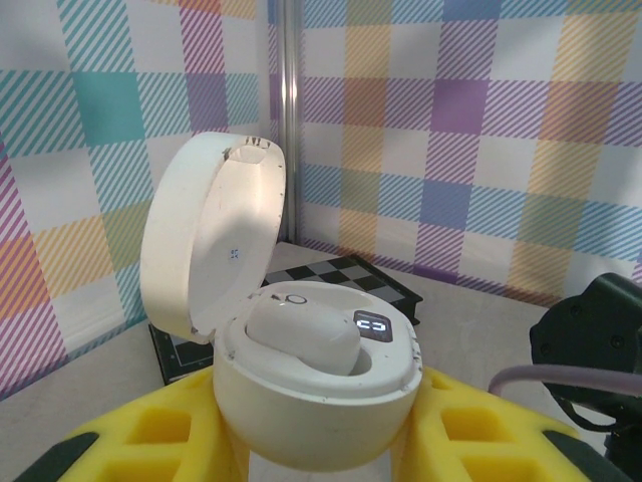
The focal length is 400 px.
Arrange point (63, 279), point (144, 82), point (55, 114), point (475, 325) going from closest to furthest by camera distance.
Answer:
point (55, 114) → point (63, 279) → point (144, 82) → point (475, 325)

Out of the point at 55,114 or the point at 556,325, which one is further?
the point at 55,114

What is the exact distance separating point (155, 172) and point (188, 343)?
27.1cm

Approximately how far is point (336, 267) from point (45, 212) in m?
0.415

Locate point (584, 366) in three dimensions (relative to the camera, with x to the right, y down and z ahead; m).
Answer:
(0.136, 0.062, 0.197)

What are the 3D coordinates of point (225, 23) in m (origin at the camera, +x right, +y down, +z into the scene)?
(-0.149, -0.362, 0.647)

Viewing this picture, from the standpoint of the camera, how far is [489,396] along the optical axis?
70 millimetres

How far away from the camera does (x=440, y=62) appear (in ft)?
2.186

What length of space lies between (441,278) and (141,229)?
0.560 metres

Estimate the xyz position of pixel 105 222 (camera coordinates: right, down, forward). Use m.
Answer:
(-0.286, -0.027, 0.534)

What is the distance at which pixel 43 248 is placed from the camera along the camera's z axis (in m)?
0.470

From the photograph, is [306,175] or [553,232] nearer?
[553,232]

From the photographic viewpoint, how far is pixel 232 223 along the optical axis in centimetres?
9.1

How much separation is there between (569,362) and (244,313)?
20.0cm

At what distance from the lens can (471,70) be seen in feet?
2.125

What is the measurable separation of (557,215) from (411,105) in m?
0.311

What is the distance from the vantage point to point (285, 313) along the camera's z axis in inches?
2.68

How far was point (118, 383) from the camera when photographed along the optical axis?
464 millimetres

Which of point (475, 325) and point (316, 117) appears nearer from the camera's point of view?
point (475, 325)

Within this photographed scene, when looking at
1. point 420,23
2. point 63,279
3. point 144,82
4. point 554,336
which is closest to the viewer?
point 554,336

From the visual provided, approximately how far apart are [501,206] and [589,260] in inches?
6.47

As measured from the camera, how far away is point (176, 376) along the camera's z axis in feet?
1.373

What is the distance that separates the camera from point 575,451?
0.055 meters
